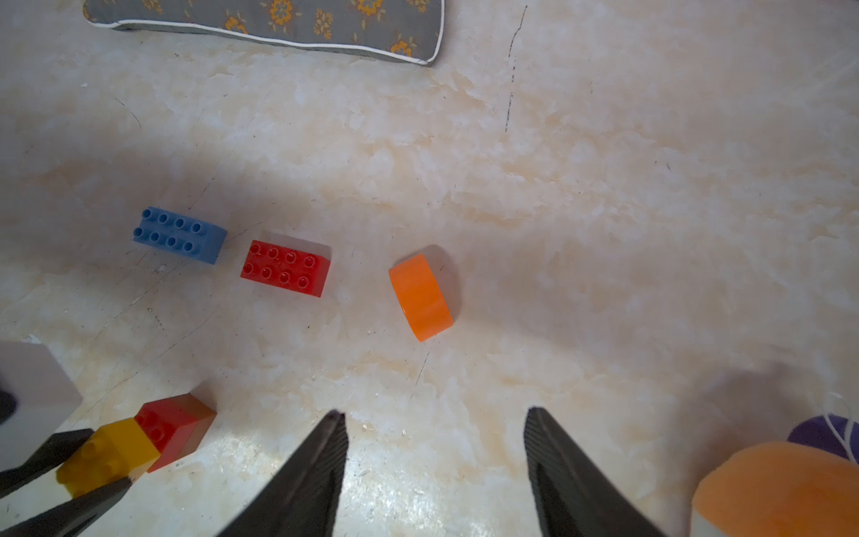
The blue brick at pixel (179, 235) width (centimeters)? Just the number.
3.1
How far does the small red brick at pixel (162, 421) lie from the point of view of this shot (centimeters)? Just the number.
21.1
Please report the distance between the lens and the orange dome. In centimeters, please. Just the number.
23.1
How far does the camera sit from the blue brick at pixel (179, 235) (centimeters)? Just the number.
26.3
